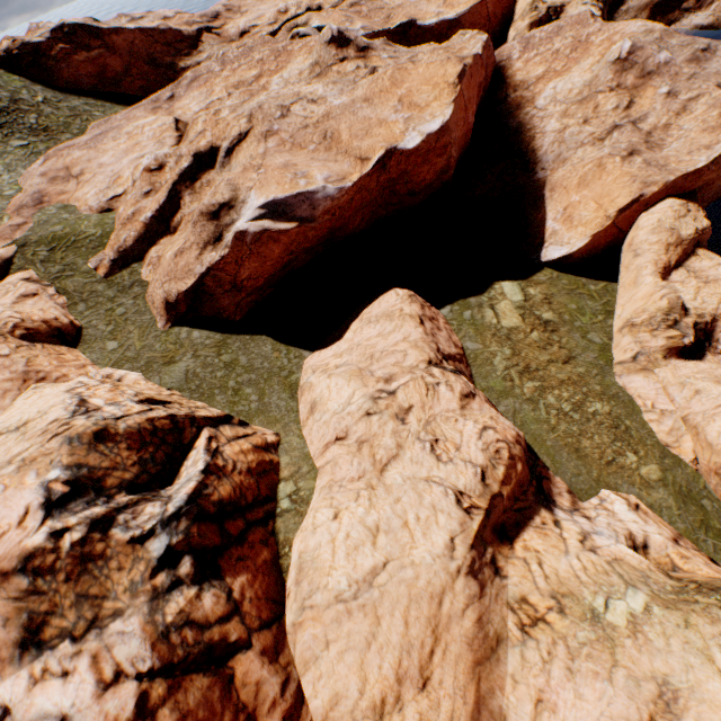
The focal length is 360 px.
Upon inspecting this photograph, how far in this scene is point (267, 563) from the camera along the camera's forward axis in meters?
13.1

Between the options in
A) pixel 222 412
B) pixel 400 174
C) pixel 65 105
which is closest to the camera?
pixel 222 412

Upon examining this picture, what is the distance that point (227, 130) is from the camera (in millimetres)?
28219

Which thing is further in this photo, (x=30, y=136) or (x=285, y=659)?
(x=30, y=136)

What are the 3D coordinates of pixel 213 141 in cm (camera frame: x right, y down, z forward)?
(-1145, -1707, 2808)

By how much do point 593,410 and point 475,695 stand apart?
47.7ft

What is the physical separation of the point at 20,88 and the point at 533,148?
183 ft

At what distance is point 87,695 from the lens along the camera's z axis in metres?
9.09

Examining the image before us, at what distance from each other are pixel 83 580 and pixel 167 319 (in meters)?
15.9

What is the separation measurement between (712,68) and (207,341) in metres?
42.9

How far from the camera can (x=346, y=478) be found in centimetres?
1535

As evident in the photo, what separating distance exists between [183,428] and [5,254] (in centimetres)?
2176

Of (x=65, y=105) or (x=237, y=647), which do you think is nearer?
(x=237, y=647)

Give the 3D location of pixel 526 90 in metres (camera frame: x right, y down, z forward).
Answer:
(16.87, -27.39, 36.59)

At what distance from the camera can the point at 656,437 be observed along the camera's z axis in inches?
737

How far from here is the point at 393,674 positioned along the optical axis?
11.2 metres

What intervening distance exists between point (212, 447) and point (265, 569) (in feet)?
16.7

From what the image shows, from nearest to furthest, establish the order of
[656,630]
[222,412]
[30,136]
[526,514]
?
[656,630] < [526,514] < [222,412] < [30,136]

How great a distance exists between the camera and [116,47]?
4578 centimetres

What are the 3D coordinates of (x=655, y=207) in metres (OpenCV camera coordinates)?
(19.73, -10.22, 24.14)

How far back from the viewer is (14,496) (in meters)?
11.4

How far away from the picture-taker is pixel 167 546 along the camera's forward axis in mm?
11281

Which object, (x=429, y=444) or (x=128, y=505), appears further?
(x=429, y=444)
